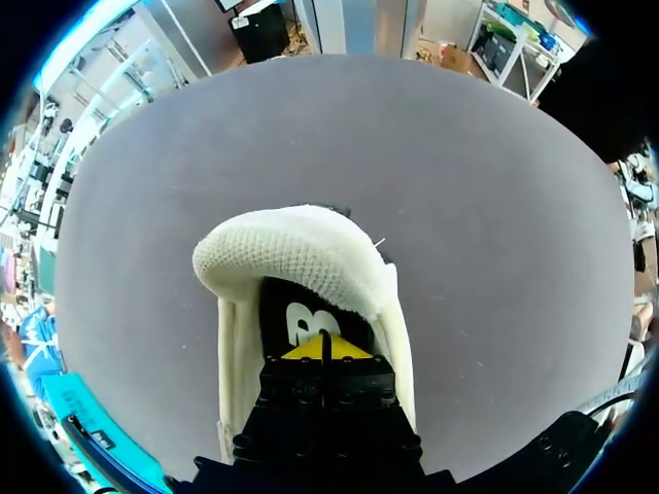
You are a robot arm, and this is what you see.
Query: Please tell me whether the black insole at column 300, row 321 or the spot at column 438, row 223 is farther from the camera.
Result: I think the spot at column 438, row 223.
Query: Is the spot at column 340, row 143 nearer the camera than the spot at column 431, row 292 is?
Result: no
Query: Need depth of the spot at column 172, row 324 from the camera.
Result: It's roughly 16.5 centimeters from the lens.
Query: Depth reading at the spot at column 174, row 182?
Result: Around 19.4 centimeters.
